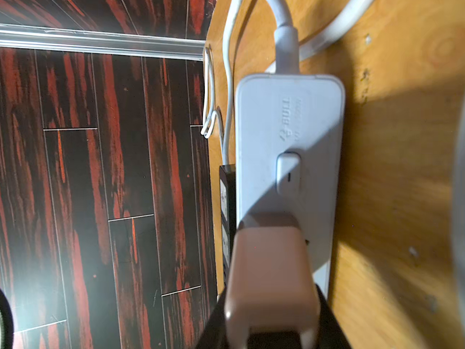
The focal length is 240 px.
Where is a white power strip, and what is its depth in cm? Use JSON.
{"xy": [289, 109], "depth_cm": 8.8}
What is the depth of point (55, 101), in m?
0.580
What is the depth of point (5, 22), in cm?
50.8
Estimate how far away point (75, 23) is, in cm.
51.9
